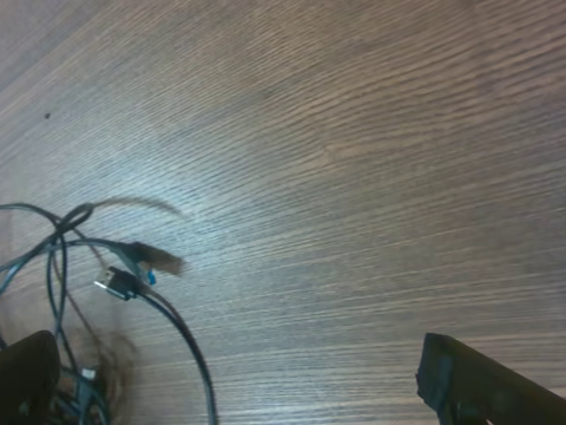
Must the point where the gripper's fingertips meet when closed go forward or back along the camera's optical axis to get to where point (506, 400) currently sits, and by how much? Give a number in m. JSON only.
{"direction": "back", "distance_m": 0.023}

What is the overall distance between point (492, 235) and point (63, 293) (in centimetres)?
28.5

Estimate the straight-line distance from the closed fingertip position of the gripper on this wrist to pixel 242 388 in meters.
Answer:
0.15

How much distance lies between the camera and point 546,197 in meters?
0.17

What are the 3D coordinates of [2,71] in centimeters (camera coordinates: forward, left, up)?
(27.6, 21.9, 11.1)

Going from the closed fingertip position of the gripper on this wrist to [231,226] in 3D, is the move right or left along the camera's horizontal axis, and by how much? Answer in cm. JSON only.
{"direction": "left", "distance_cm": 2.0}

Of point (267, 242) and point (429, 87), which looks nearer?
point (429, 87)

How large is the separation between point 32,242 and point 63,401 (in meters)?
0.13

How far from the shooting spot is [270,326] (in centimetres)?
21.8

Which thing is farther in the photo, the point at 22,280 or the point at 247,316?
the point at 22,280

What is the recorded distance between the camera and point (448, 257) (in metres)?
0.18

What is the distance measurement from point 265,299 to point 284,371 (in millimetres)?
42

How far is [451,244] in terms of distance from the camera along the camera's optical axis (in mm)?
181

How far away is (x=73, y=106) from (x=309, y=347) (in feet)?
0.73

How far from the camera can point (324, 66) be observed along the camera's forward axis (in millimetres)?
192

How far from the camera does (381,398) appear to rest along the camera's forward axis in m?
0.20

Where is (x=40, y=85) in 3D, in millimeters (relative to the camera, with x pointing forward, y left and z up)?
(263, 179, 94)

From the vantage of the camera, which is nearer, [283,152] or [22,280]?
[283,152]

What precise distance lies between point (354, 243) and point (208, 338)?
11.0 centimetres

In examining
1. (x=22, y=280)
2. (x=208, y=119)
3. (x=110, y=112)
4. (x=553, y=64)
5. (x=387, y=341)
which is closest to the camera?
(x=553, y=64)

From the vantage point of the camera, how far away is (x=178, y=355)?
24.5 cm

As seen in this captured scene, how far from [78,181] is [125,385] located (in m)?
0.15

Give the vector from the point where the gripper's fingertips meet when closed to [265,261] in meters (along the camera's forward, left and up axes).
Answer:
(0.120, 0.000, 0.007)

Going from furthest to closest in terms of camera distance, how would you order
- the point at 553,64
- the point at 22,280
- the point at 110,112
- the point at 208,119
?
the point at 22,280, the point at 110,112, the point at 208,119, the point at 553,64

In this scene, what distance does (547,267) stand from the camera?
169 mm

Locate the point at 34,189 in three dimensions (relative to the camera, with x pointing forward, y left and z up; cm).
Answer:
(27.8, 19.3, 1.8)

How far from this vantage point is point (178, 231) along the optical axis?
0.23m
